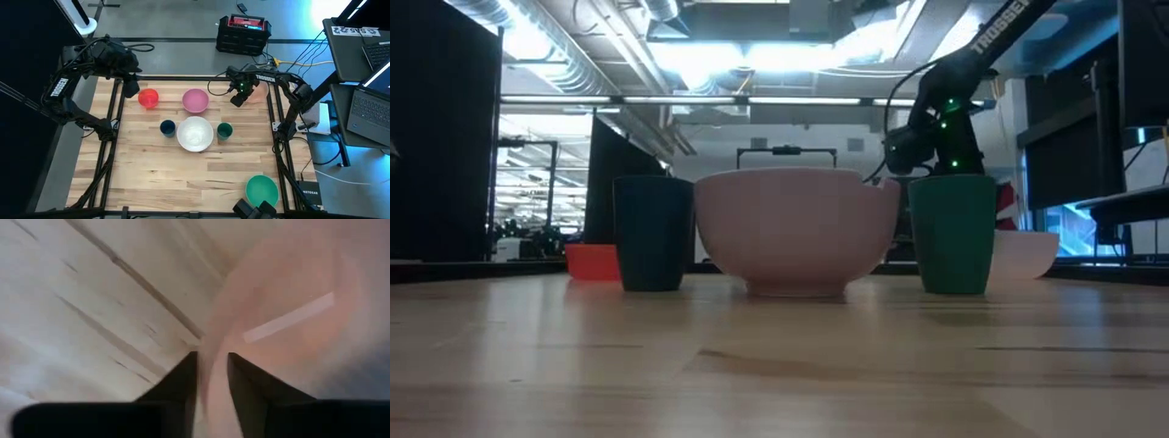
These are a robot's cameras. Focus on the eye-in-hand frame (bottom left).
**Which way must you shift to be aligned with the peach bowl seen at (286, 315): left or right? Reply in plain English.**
Right, I think.

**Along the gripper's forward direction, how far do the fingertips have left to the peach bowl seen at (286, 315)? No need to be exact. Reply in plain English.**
The peach bowl seen at (286, 315) is 2 in ahead.

